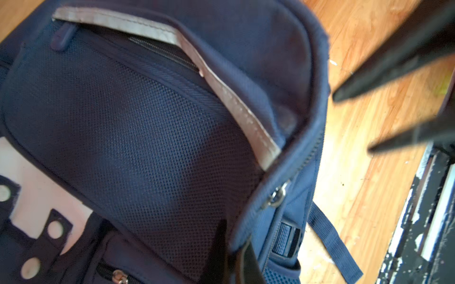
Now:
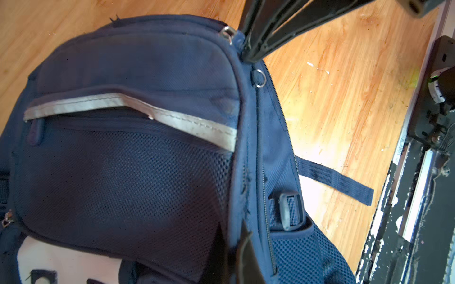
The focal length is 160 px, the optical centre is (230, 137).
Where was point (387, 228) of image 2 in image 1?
[406, 246]
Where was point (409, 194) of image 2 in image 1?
[430, 210]
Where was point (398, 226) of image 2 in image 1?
[417, 244]
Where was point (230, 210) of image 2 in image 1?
moved
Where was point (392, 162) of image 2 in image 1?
[416, 175]
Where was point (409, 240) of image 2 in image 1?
[428, 259]
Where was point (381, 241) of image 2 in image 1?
[399, 260]
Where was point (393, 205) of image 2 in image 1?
[414, 222]
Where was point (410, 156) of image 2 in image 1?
[435, 169]
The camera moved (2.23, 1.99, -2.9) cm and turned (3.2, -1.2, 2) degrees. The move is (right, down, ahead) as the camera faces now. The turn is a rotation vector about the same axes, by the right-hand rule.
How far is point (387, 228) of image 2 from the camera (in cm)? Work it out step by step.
In image 1: (406, 246)
Lens distortion: small, but non-square pixels can throw off triangulation
Depth by eye ≈ 24.5 cm
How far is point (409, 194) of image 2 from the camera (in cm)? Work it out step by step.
In image 1: (430, 210)
Lens distortion: small
With the camera's turn undone = (430, 210) rotated by (-3.2, 1.2, -2) degrees = (447, 216)
Parallax in x = 447 - 409 = 38 px
Pixels from centre = 447 - 230 = 217 px
Depth = (focal length · move right - pixels from centre · move ahead) / parallax = (160 · 2.23 - 217 · (-2.9)) / 38 = (356.8 - (-629.3)) / 38 = 986.1 / 38 = 25.9 cm
